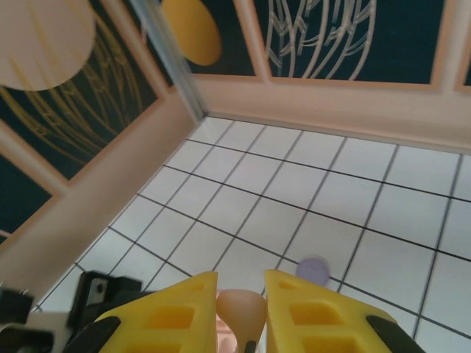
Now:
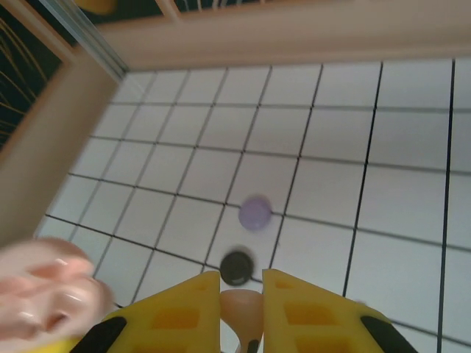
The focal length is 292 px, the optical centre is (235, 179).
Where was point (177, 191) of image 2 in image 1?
[236, 234]
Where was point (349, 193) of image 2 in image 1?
[415, 277]
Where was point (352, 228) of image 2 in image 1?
[415, 314]
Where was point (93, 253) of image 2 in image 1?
[144, 272]
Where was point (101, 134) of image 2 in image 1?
[173, 165]
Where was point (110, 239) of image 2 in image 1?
[163, 264]
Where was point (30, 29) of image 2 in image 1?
[142, 69]
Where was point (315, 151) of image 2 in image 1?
[382, 226]
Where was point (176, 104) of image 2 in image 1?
[248, 153]
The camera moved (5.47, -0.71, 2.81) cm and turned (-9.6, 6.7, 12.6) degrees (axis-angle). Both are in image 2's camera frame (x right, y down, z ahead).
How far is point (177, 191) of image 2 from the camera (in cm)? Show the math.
In image 1: (236, 234)
Lens distortion: small
Corrected for the turn = (236, 234) rotated by (9.6, -6.7, -12.6) degrees = (209, 187)
Parallax in x = 209 - 177 = 32 px
Pixels from centre = 209 - 235 = -26 px
Depth = (focal length * move right - pixels from centre * move ahead) / parallax = (292 * 5.47 - (-26) * 2.81) / 32 = (1597.24 - (-73.06)) / 32 = 1670.3 / 32 = 52.2 cm
